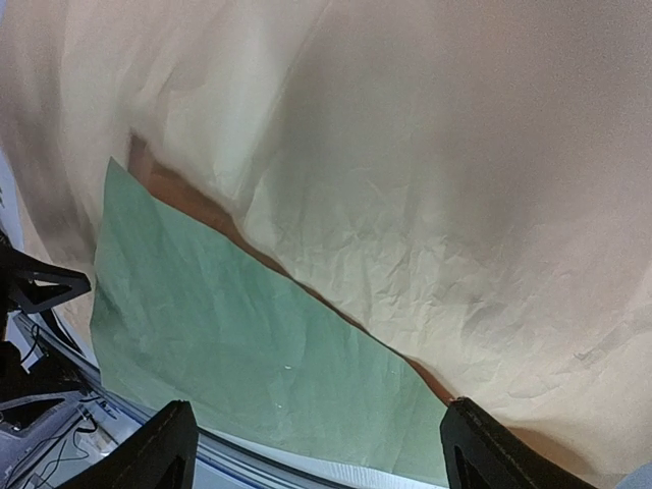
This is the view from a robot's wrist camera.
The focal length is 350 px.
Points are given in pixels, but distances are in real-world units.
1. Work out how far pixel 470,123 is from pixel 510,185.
~23 millimeters
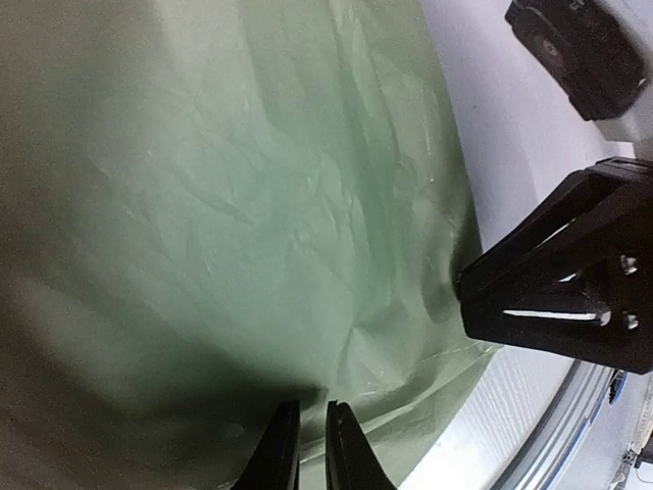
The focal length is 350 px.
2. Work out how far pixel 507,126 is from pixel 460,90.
~41 millimeters
